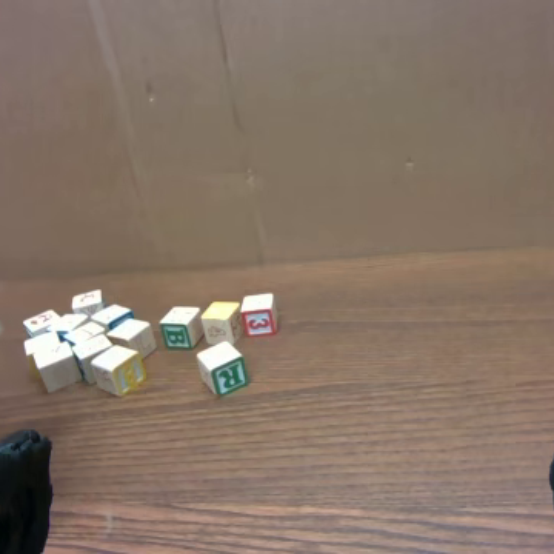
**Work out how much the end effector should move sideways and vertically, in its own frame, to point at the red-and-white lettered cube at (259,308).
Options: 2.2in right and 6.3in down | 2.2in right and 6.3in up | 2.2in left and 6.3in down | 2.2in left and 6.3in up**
2.2in left and 6.3in down

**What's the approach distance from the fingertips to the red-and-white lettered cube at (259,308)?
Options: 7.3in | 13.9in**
13.9in

